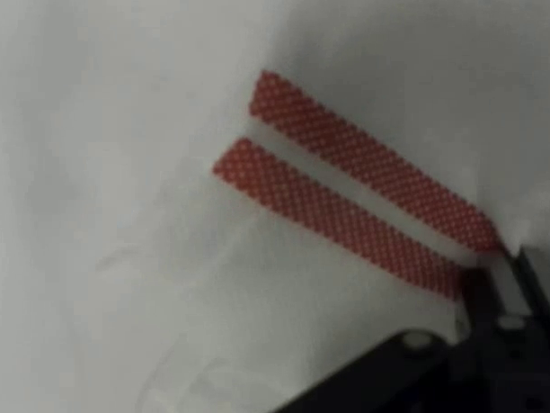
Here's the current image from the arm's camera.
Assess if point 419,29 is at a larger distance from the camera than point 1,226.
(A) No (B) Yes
A
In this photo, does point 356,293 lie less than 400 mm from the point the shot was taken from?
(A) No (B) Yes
B
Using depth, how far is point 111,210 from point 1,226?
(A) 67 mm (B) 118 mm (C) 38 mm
C
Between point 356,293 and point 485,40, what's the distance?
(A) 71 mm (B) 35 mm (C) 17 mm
A
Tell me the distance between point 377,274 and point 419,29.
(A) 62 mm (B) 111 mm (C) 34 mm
A
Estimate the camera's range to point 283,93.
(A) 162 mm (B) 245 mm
A
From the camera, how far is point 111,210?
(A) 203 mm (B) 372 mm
A
